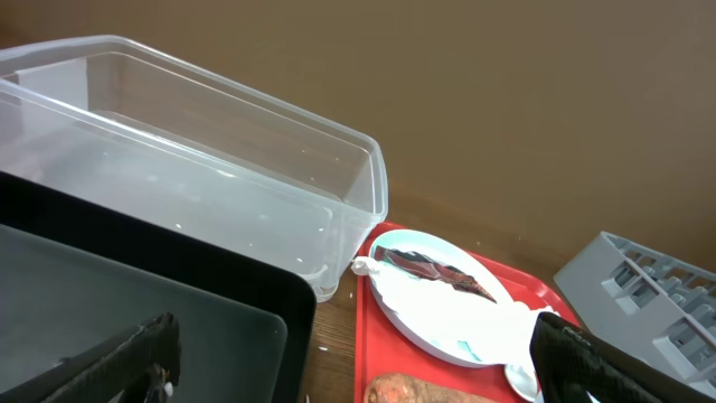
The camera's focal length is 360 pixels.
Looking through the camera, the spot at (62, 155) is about 10.3 inches away.
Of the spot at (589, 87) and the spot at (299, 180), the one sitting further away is the spot at (589, 87).
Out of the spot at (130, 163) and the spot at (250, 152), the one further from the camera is the spot at (250, 152).
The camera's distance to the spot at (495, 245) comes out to 23.1 inches.
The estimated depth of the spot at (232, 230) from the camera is 11.7 inches.
